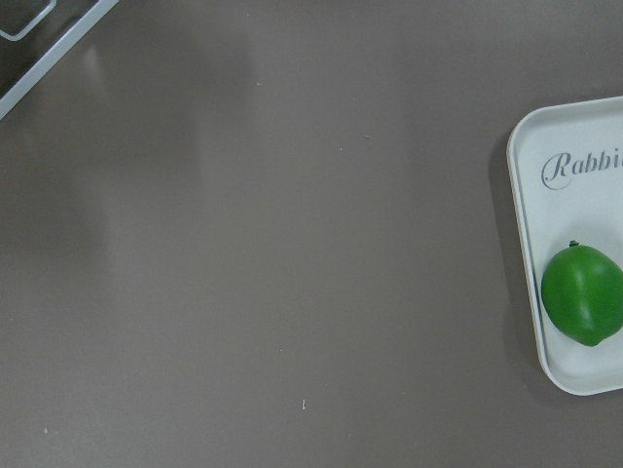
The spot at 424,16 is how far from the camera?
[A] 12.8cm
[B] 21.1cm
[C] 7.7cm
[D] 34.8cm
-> D
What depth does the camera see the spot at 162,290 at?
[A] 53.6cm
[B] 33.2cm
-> B
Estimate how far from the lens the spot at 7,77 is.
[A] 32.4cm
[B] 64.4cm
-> A
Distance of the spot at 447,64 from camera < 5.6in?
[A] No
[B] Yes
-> A
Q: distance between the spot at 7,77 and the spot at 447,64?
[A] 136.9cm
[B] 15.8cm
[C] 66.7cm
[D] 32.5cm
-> D
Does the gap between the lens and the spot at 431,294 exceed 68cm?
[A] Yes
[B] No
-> B
